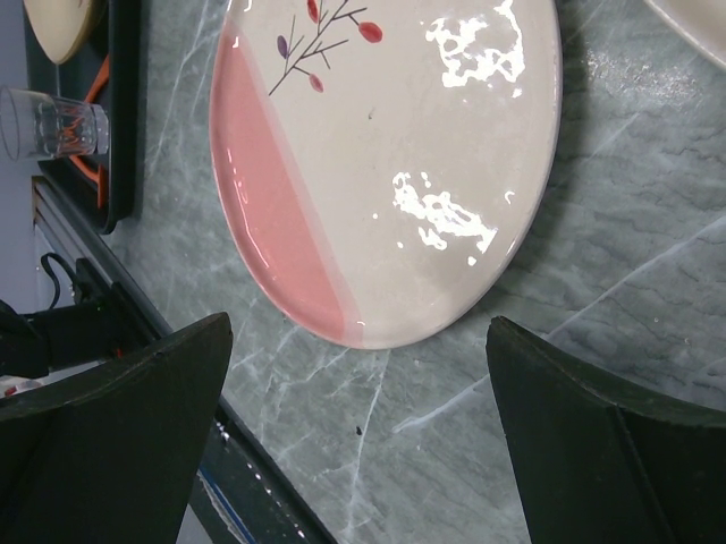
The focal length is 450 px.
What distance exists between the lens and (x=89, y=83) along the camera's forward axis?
1.432 ft

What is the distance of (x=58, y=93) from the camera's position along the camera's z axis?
50.1cm

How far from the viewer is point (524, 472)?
0.111m

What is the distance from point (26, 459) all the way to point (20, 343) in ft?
1.371

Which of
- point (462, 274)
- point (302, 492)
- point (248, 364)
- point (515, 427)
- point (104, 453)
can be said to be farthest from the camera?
point (248, 364)

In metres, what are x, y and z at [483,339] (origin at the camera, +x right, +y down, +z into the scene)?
(0.047, 0.029, 0.186)

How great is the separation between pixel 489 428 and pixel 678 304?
0.295 feet

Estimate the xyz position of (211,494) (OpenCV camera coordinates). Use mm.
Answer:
(-135, 190, 374)

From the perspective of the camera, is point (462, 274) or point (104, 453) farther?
point (462, 274)

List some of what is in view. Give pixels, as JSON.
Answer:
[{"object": "glass", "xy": [45, 125]}]

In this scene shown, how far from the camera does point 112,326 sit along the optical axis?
45.3cm

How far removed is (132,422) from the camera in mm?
90

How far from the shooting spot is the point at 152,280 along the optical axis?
1.324 feet

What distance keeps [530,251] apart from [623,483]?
10.9 centimetres

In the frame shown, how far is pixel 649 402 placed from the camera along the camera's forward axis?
2.99 inches

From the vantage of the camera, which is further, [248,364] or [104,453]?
[248,364]

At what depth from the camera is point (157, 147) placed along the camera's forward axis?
0.357m

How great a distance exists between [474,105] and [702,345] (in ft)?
0.359
